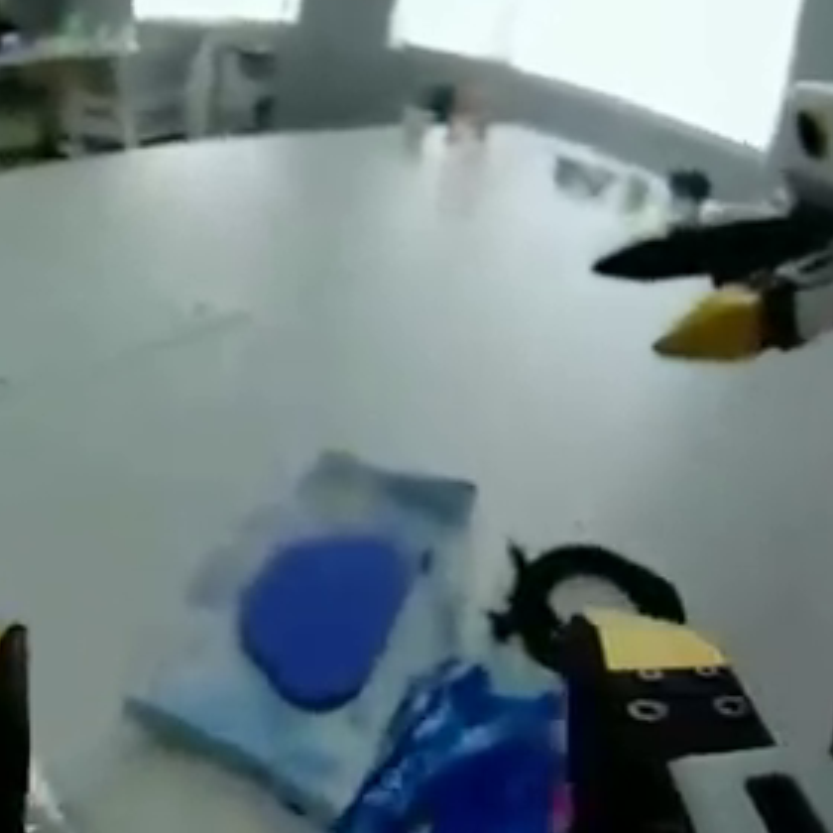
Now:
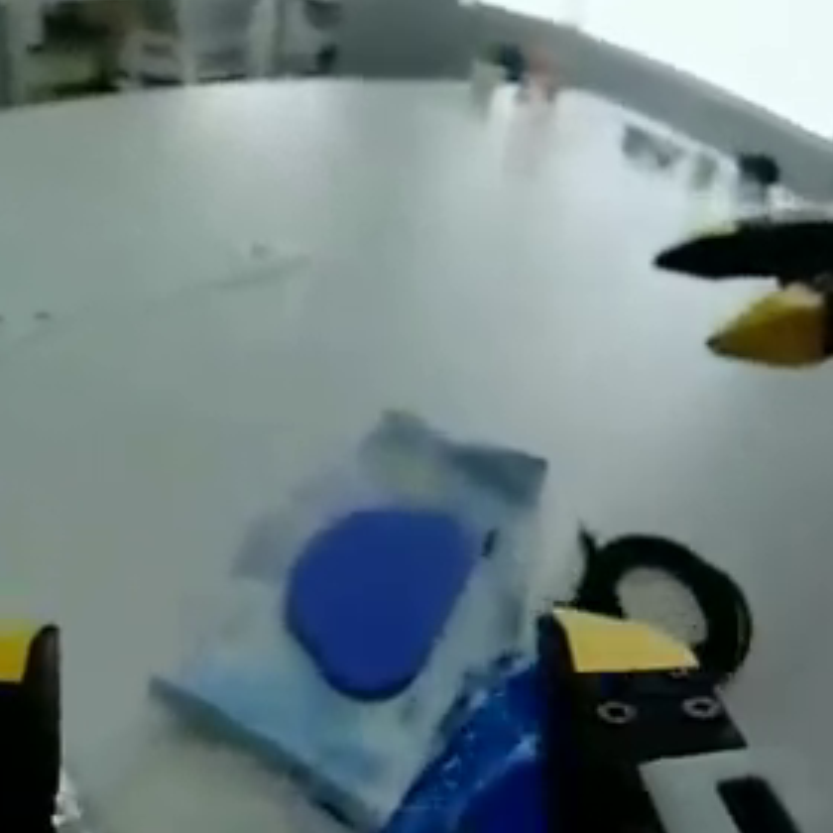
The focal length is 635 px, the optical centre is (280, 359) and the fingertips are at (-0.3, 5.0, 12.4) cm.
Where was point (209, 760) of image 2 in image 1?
[180, 768]
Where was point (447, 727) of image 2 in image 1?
[394, 729]
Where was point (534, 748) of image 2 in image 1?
[479, 740]
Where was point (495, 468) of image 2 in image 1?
[427, 494]
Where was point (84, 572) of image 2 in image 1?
[52, 610]
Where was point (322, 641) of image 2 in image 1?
[274, 658]
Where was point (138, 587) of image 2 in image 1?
[104, 620]
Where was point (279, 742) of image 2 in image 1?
[241, 745]
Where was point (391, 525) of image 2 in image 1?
[331, 552]
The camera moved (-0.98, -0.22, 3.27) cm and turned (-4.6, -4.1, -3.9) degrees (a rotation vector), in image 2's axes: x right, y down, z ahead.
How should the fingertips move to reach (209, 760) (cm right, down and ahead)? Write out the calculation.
In image 1: (180, 768)
Lens distortion: too large to triangulate
Estimated depth ≈ 21.2 cm
Right of the camera ≈ -2.8 cm
Down from the camera ≈ 15.7 cm
From the fingertips = (right, down, depth) - fingertips = (-2.8, 15.7, 21.2) - (-0.3, 5.0, 12.4) = (-2.5, 10.7, 8.8) cm
Between the fingers? no
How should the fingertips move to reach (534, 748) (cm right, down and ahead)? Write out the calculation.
In image 1: (479, 740)
Lens distortion: too large to triangulate
Estimated depth ≈ 19.5 cm
Right of the camera ≈ 9.7 cm
Down from the camera ≈ 14.9 cm
From the fingertips = (right, down, depth) - fingertips = (9.7, 14.9, 19.5) - (-0.3, 5.0, 12.4) = (10.0, 9.9, 7.1) cm
Between the fingers? no
